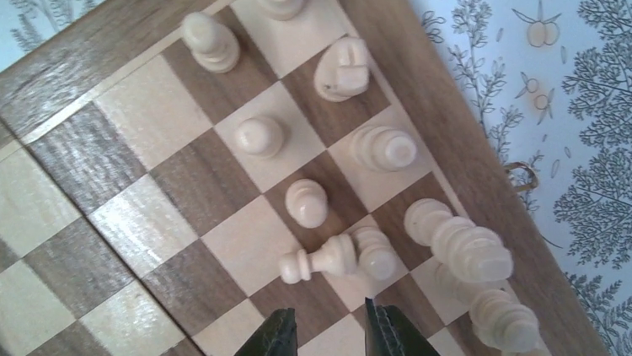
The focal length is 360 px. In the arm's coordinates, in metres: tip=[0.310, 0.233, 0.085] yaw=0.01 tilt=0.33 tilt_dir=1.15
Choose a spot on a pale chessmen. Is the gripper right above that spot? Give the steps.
Pale chessmen: at (334, 259)
Spot straight below the gripper: (325, 277)
Offset right in the picture ≈ 0.003 m
Offset up in the picture ≈ 0.007 m
Picture right, in the arm's axes = (cos(yaw), sin(yaw)) = (cos(0.01), sin(0.01)) = (1.000, 0.010)
Picture up, in the arm's axes = (-sin(yaw), cos(yaw)) = (-0.010, 1.000)
Move = offset right × picture right + offset up × picture up = 0.003 × (1.000, 0.010) + 0.007 × (-0.010, 1.000) = (0.003, 0.007) m
New position = tip + move = (0.310, 0.233) + (0.003, 0.007) = (0.313, 0.240) m
Length of the move = √(0.003² + 0.007²) = 0.008 m
Lined up (within 0.02 m)? 0.008 < 0.02, so yes
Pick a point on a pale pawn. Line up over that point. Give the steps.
Pale pawn: at (383, 147)
Spot straight below the gripper: (325, 277)
Offset right in the picture ≈ 0.014 m
Offset up in the picture ≈ 0.047 m
Picture right, in the arm's axes = (cos(yaw), sin(yaw)) = (cos(0.01), sin(0.01)) = (1.000, 0.010)
Picture up, in the arm's axes = (-sin(yaw), cos(yaw)) = (-0.010, 1.000)
Move = offset right × picture right + offset up × picture up = 0.014 × (1.000, 0.010) + 0.047 × (-0.010, 1.000) = (0.014, 0.047) m
New position = tip + move = (0.310, 0.233) + (0.014, 0.047) = (0.324, 0.280) m
Length of the move = √(0.014² + 0.047²) = 0.049 m
Lined up already (within 0.02 m)? 0.049 ≥ 0.02, so no
